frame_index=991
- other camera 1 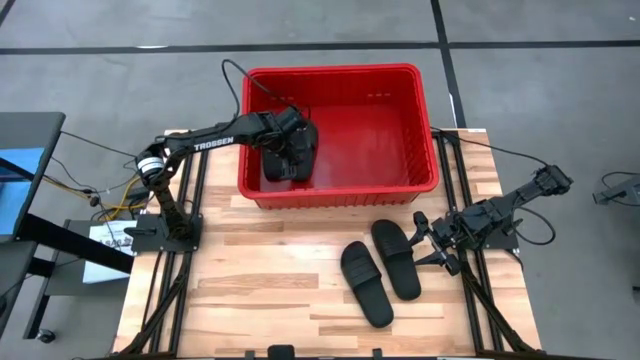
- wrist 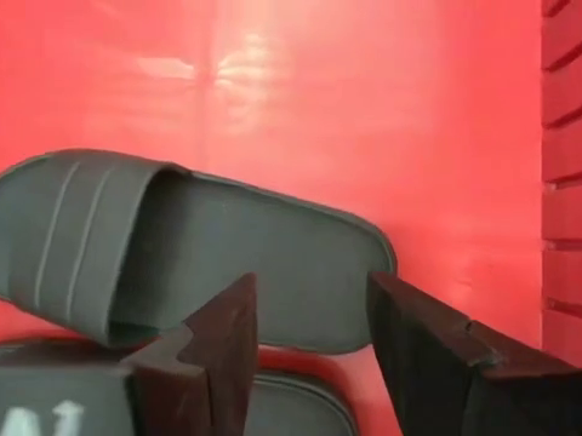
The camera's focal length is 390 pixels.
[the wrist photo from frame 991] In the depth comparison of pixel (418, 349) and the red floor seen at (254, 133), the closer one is pixel (418, 349).
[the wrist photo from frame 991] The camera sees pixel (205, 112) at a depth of 23.7 centimeters.
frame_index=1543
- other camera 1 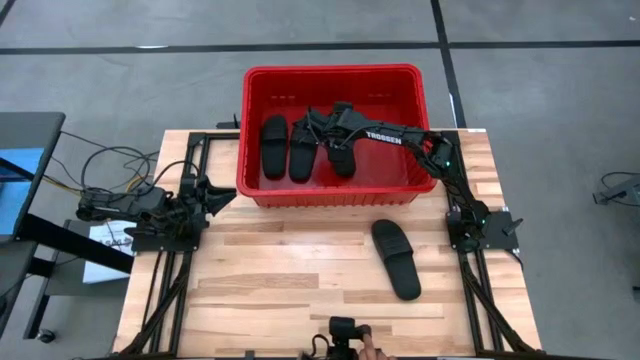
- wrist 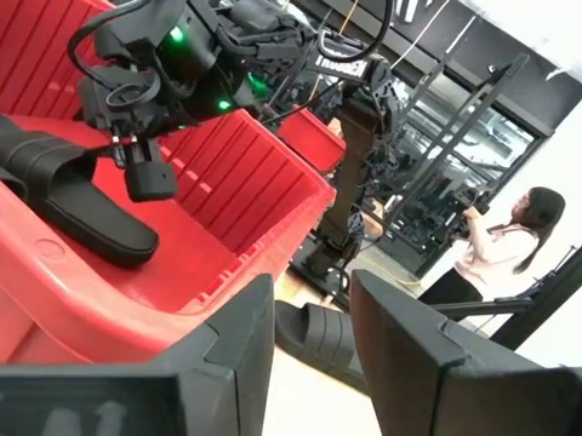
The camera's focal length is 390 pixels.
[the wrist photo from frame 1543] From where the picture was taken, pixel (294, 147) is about 249.5 centimeters away.
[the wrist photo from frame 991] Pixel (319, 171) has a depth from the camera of 23.5 centimeters.
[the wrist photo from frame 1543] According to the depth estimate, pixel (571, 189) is 361.4 centimeters from the camera.
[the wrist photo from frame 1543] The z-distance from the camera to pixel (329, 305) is 78.1 centimeters.
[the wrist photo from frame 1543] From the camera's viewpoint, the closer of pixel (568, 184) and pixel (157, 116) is pixel (157, 116).
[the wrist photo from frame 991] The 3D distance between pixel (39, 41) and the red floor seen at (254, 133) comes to 15.9 centimeters.
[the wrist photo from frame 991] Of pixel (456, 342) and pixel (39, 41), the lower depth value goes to pixel (456, 342).
